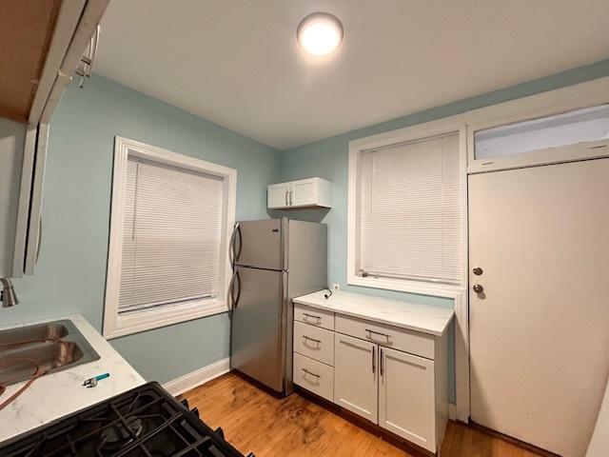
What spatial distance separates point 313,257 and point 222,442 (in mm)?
1944

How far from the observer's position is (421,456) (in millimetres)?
1603

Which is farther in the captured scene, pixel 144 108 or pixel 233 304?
pixel 233 304

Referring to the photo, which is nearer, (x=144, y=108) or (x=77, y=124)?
(x=77, y=124)

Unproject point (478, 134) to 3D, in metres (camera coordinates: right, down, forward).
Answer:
(1.44, -0.78, 2.03)

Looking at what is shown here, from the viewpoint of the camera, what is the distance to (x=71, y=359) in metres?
1.25

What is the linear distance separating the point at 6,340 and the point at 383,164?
299 cm

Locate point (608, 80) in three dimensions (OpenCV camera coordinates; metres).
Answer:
(1.92, -0.94, 1.55)

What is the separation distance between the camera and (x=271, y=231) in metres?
2.32

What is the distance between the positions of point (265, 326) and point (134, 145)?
1.91 meters

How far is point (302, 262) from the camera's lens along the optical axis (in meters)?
2.41

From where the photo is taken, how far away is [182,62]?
1.70 m

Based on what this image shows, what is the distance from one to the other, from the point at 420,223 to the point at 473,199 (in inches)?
17.9

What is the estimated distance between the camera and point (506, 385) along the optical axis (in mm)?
1783

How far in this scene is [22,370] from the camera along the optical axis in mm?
1201

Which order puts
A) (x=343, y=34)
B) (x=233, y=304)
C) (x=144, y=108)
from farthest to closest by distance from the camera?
1. (x=233, y=304)
2. (x=144, y=108)
3. (x=343, y=34)

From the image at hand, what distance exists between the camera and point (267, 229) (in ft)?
7.73

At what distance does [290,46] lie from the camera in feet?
5.00

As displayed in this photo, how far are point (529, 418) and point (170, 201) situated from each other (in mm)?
3300

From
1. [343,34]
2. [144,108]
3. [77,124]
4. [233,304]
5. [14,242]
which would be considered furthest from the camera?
[233,304]

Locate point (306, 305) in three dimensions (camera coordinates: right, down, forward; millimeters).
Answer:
(21, 686, 2193)

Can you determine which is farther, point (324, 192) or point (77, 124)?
point (324, 192)

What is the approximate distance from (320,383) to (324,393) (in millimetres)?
80
